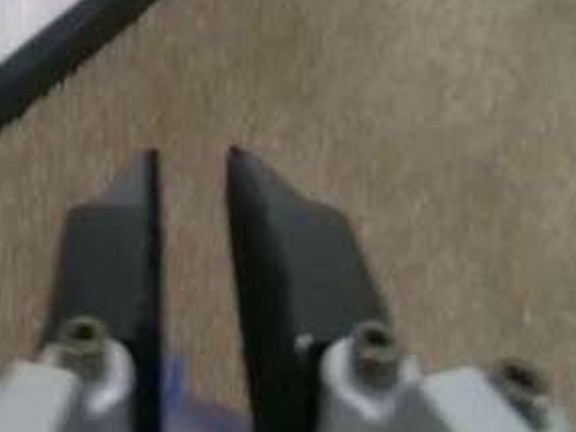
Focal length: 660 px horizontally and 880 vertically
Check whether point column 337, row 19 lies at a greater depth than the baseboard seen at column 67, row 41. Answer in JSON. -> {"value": true}
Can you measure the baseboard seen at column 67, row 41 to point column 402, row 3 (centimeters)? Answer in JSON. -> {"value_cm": 26.3}
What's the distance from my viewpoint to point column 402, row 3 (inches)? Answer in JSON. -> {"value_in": 21.1}
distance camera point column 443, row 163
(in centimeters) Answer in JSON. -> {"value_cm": 50.9}
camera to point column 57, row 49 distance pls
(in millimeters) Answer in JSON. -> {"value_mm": 405}
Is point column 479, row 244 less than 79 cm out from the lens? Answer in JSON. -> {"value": true}
